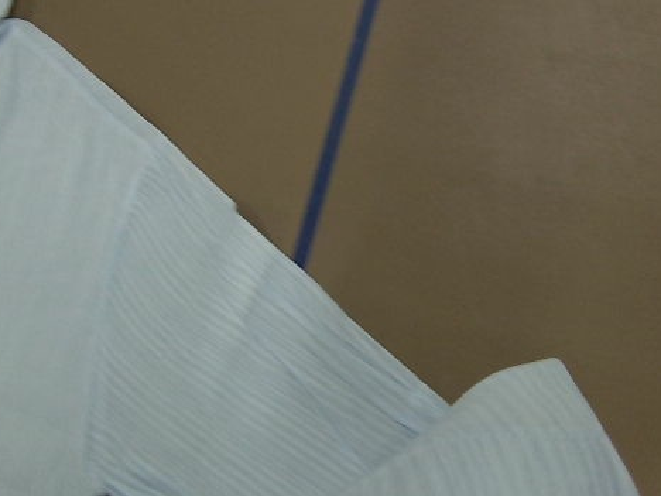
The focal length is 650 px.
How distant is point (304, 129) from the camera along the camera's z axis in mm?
409

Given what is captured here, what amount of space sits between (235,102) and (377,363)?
0.621 ft

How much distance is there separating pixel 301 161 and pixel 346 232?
5.4cm

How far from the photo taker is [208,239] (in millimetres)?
404

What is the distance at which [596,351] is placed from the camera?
35.6 cm

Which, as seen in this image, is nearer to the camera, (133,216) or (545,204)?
(545,204)

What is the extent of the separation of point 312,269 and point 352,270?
0.024 metres

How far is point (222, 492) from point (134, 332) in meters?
0.108

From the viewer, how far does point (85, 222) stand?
417 millimetres

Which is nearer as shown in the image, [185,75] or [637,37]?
[637,37]

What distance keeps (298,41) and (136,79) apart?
11.4 centimetres

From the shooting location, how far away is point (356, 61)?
1.355 feet

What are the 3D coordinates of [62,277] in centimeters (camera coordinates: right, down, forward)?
(-17.2, 1.9, 41.1)

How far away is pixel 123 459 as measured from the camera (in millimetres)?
383

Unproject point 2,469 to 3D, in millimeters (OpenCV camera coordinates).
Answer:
(-202, 137, 393)

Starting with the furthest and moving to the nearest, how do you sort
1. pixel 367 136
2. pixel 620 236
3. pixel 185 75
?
pixel 185 75, pixel 367 136, pixel 620 236

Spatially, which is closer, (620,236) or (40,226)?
(620,236)

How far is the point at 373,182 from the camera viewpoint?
0.395 meters

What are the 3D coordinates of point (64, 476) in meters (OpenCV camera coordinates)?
(-0.160, 0.138, 0.385)

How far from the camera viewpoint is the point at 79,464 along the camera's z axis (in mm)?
386

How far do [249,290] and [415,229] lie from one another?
106 mm

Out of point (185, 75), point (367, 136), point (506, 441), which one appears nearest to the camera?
point (506, 441)

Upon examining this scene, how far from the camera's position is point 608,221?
1.210ft
